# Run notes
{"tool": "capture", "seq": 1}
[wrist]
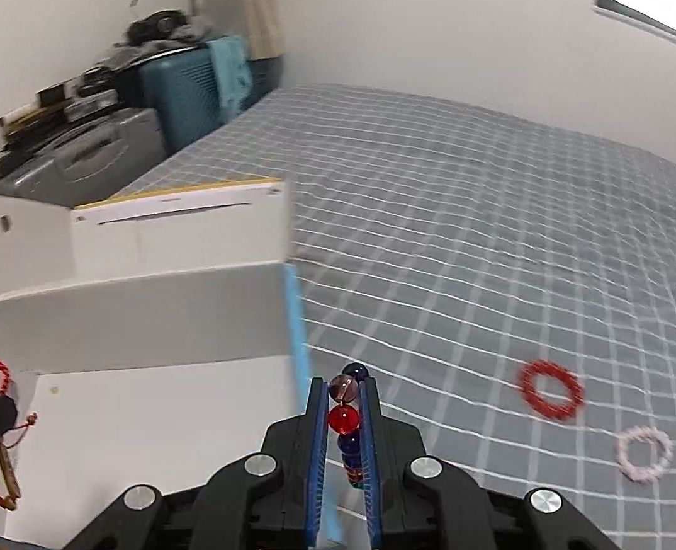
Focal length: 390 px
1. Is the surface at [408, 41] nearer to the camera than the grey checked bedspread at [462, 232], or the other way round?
The grey checked bedspread at [462, 232]
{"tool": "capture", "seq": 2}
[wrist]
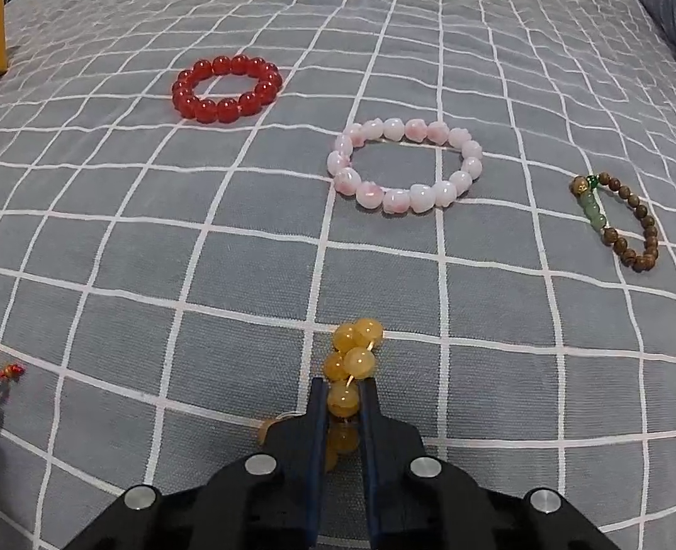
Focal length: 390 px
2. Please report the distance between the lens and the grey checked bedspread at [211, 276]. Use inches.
5.8 in
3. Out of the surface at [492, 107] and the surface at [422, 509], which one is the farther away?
The surface at [492, 107]
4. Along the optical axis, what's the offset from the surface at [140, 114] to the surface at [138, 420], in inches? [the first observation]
-19.6 in
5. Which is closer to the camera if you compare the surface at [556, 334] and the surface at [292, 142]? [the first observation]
The surface at [556, 334]
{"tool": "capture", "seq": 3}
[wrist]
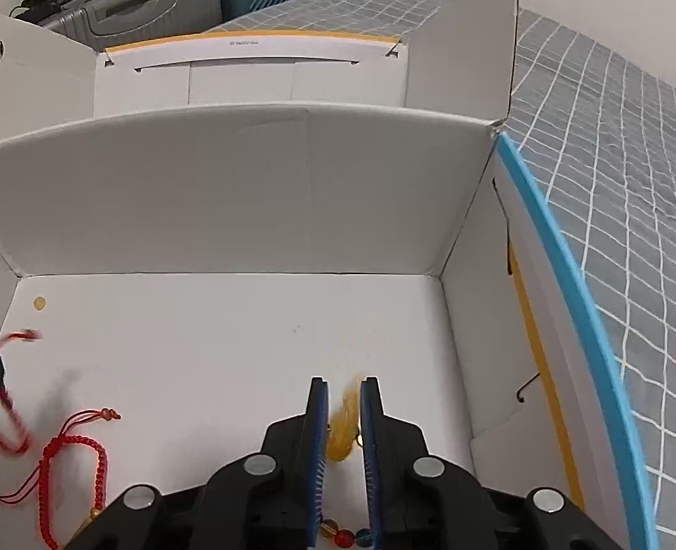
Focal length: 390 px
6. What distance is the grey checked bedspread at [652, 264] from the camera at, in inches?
11.8 in
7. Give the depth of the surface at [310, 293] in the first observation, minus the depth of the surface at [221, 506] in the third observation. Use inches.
16.8 in
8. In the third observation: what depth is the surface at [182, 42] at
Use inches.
13.1 in
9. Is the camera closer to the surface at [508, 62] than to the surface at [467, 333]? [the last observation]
Yes
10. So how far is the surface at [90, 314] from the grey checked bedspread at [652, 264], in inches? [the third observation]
19.5 in
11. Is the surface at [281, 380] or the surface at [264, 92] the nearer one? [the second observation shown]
The surface at [281, 380]
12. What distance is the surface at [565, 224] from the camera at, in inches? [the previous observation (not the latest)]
6.7 in
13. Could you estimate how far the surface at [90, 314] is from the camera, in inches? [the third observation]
8.7 in
